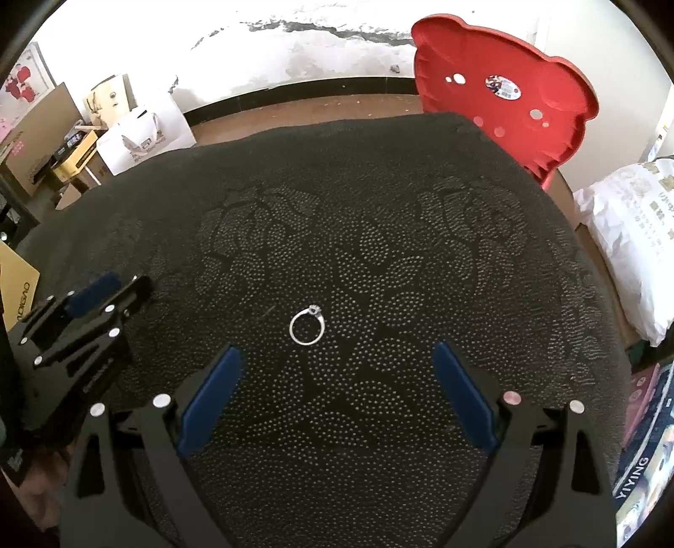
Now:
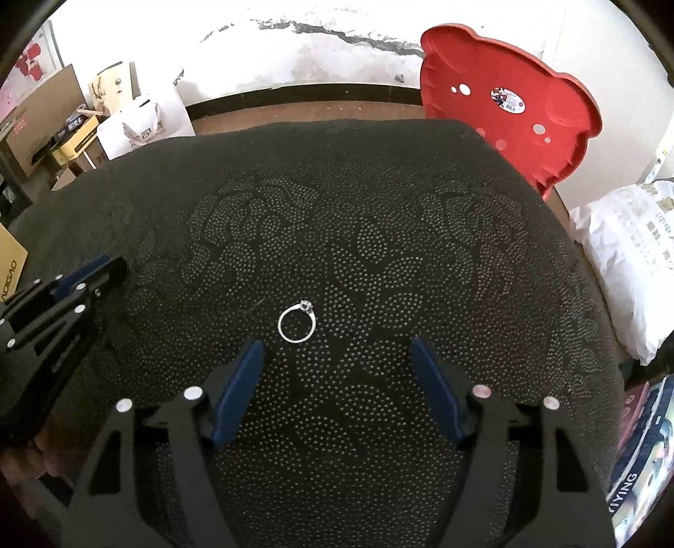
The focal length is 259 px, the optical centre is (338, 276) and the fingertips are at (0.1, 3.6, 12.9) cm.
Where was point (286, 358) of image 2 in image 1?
[298, 359]
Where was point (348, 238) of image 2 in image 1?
[351, 242]
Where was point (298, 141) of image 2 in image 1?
[297, 148]
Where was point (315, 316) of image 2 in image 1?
[323, 319]
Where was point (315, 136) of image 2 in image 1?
[312, 141]
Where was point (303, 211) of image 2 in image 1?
[306, 218]
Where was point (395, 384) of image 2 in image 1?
[401, 379]
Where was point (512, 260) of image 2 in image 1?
[511, 253]
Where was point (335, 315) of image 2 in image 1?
[342, 317]
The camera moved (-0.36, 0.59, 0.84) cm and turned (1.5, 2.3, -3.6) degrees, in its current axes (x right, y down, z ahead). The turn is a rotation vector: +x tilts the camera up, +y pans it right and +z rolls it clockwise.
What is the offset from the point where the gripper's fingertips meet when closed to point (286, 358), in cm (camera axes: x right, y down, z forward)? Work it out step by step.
In image 1: (298, 359)
Lens distortion: small
With the camera's turn undone = (298, 359) rotated by (-1.5, -2.3, 3.6) degrees = (281, 364)
Parallax in y = 364 - 358 = 6 px, too small to triangulate
Depth by eye: about 12.0 cm
Right of the camera: about -2.6 cm
Down from the camera: about 4.0 cm
From the fingertips = (right, down, depth) - fingertips = (-2.6, 4.0, 12.0) - (0.1, 3.6, 12.9) = (-2.7, 0.4, -0.9) cm
Would closing now pinch that exact spot? maybe
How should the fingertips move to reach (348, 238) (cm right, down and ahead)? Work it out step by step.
In image 1: (351, 242)
Lens distortion: small
With the camera's turn undone = (351, 242) rotated by (-1.5, -2.3, 3.6) degrees = (342, 249)
Parallax in y = 249 - 238 = 11 px
Pixels from centre = 249 - 276 = -27 px
Depth = (focal length * move down - pixels from centre * move ahead) / parallax = (259 * 0.59 - (-27) * 0.84) / 11 = (152.81 - (-22.68)) / 11 = 175.49 / 11 = 16.0 cm
Right of the camera = (x - centre x) * depth / focal length = (348 - 338) * 16.0 / 259 = 0.6 cm
Down from the camera = (y - centre y) * depth / focal length = (238 - 276) * 16.0 / 259 = -2.3 cm
From the fingertips = (right, down, depth) - fingertips = (0.6, -2.3, 16.0) - (0.1, 3.6, 12.9) = (0.5, -5.9, 3.1) cm
Would closing now pinch that exact spot? no
